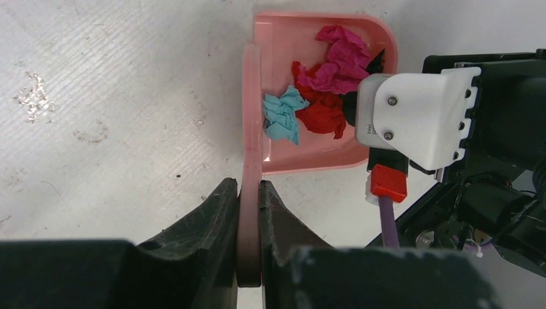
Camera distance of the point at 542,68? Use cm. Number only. 21.5
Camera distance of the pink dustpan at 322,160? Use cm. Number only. 32.3
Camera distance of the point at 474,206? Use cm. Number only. 38.9
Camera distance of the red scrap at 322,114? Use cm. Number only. 29.5
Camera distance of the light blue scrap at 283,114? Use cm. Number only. 28.7
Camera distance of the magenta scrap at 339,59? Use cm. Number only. 28.8
